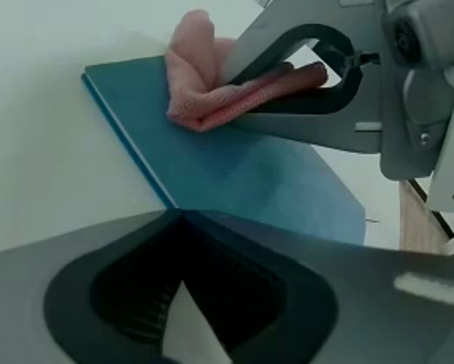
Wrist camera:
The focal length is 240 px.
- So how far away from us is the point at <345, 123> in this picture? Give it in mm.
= 132
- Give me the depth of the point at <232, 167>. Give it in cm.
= 16.4
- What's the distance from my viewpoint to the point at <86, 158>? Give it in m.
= 0.113
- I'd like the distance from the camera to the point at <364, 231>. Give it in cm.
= 23.2
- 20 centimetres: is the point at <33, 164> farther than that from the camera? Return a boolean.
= false
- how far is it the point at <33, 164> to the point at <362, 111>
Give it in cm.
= 17.1
